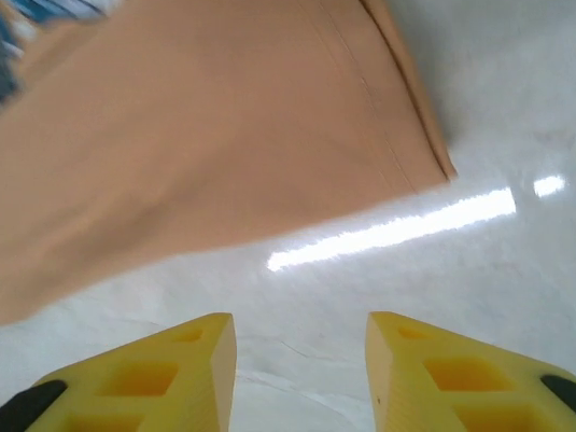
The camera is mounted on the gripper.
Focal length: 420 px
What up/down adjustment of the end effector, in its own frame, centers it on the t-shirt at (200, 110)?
up: 2.2 cm

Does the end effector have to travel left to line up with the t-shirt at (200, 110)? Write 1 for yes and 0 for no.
1

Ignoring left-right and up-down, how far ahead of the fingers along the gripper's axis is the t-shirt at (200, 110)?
approximately 9.1 cm

